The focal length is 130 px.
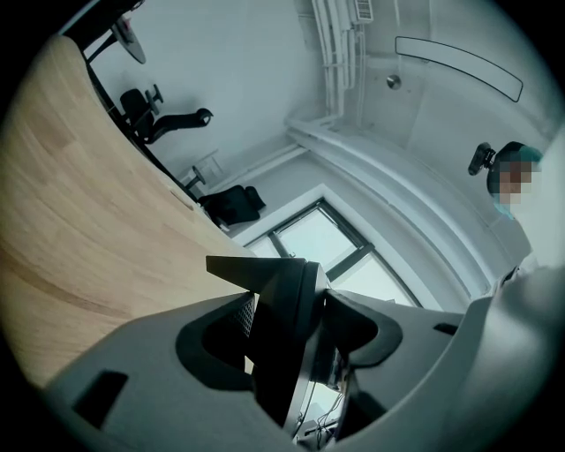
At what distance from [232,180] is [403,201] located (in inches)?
78.02

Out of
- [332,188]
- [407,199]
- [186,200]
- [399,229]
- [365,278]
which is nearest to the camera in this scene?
[186,200]

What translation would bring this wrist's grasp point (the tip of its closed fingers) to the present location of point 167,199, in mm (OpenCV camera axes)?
(-344, -127, 190)

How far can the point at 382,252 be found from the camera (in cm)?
125.2

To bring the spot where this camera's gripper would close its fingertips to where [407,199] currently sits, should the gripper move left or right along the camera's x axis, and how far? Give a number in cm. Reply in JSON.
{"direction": "right", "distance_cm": 104.2}

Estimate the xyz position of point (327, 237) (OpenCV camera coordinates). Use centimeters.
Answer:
(52.0, 15.0, 162.2)

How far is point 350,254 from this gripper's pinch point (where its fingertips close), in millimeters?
1498

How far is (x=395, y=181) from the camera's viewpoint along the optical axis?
3.312 feet

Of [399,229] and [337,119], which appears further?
[337,119]

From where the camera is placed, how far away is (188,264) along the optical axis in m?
0.267

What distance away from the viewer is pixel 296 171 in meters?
1.883

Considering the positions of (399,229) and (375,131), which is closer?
(399,229)

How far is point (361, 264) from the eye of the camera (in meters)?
1.369

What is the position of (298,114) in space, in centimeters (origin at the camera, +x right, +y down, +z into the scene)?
(20.6, -185.2, 182.4)

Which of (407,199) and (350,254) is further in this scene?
(350,254)

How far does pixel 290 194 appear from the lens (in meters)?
1.680

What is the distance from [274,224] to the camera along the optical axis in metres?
1.767

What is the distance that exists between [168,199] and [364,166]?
1.555 m

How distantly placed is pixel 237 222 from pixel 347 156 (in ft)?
4.708

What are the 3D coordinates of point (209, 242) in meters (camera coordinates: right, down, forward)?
(-0.267, 0.057, 0.426)

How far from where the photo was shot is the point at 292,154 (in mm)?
1824

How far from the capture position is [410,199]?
0.901m

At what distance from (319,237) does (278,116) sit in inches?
74.97

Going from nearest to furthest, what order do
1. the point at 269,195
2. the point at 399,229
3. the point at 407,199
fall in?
the point at 407,199 < the point at 399,229 < the point at 269,195

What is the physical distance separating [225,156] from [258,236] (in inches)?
50.84

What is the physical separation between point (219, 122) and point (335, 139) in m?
1.479

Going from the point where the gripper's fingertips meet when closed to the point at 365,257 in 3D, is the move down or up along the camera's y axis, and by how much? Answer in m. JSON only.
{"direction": "down", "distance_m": 0.304}
